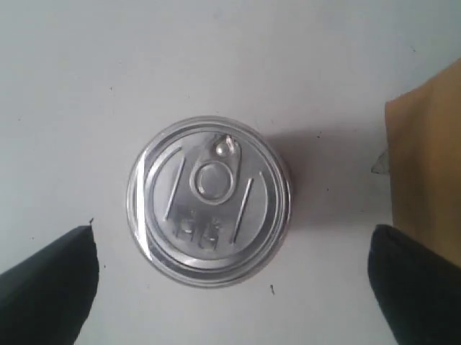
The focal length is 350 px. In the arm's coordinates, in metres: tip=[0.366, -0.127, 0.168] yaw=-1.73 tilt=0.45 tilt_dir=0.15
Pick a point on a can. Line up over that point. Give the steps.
Can: at (209, 202)
Going straight down, the gripper lands at: (244, 235)
Gap right in the image ≈ -0.015 m
Gap up in the image ≈ 0.014 m
Image right, in the arm's axes = (cos(yaw), sin(yaw)) = (cos(-1.73), sin(-1.73)) = (-0.159, -0.987)
Image up, in the arm's axes = (-sin(yaw), cos(yaw)) = (0.987, -0.159)
Move = gap right × image right + gap up × image up = -0.015 × (-0.159, -0.987) + 0.014 × (0.987, -0.159) = (0.016, 0.013) m
Target = tip + move = (0.366, -0.127) + (0.016, 0.013) = (0.382, -0.114) m
Length of the move = √(0.016² + 0.013²) = 0.021 m
Lined up before moving (within 0.02 m)? 0.021 ≥ 0.02, so no
